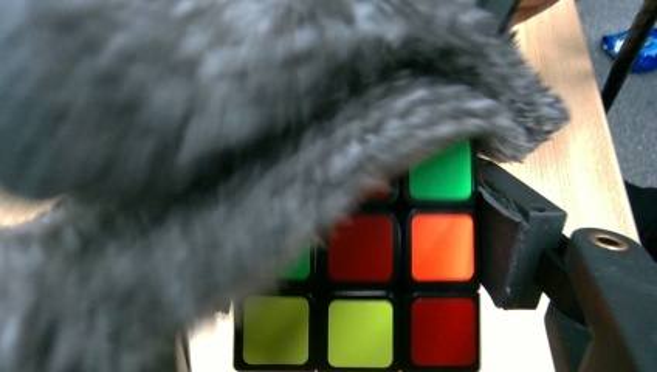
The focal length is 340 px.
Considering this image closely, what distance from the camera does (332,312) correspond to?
76 mm

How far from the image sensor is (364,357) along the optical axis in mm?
76

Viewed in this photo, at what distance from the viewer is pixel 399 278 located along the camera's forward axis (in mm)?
77

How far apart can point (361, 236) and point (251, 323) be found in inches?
1.26

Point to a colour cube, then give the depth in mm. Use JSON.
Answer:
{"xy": [403, 295], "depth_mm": 78}

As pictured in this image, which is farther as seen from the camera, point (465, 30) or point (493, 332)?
point (493, 332)

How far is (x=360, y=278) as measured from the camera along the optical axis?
0.08 m

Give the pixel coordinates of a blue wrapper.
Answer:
(646, 61)

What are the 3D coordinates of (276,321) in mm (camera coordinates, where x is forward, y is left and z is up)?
(77, 12, -31)

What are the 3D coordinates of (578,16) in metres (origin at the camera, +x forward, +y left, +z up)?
(0.281, -0.210, 0.143)

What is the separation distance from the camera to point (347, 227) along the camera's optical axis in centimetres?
7.7

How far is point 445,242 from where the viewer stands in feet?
0.26

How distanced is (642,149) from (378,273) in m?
1.15

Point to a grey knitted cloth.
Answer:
(233,140)

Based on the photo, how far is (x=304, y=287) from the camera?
0.08 m

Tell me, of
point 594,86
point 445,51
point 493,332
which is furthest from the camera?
point 594,86

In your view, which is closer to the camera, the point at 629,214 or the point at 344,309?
the point at 344,309

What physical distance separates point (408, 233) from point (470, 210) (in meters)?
0.02

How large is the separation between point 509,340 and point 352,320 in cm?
12.9

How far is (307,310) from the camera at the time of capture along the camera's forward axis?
0.249 ft
